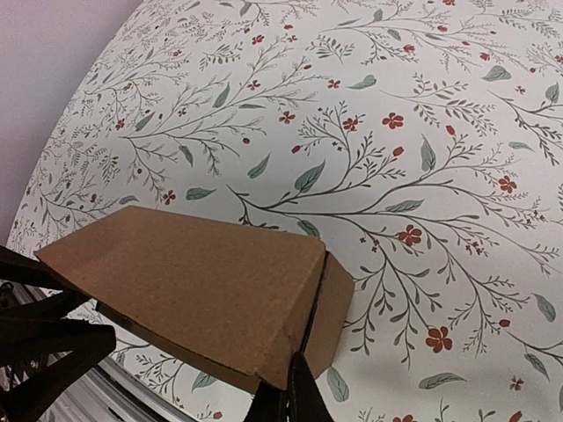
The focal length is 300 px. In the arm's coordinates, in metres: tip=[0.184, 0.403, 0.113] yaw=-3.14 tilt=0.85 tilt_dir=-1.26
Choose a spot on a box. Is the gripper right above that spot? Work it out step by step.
Box: pixel (220, 294)
Going straight down, the gripper lands at: (286, 363)
Offset right in the picture: about -0.013 m
Offset up in the picture: about 0.023 m
Picture right, in the arm's axes = (cos(yaw), sin(yaw)) = (cos(-3.14), sin(-3.14)) = (-1.000, -0.002)
Picture up, in the arm's axes = (-sin(yaw), cos(yaw)) = (0.002, -1.000)
Move = offset right * picture right + offset up * picture up = -0.013 * (-1.000, -0.002) + 0.023 * (0.002, -1.000) = (0.013, -0.023) m
New position = tip + move = (0.184, 0.403) + (0.013, -0.023) = (0.197, 0.380) m
Distance to move = sqrt(0.013^2 + (-0.023)^2) = 0.026 m
Lined up (within 0.02 m)? 0.026 >= 0.02, so no
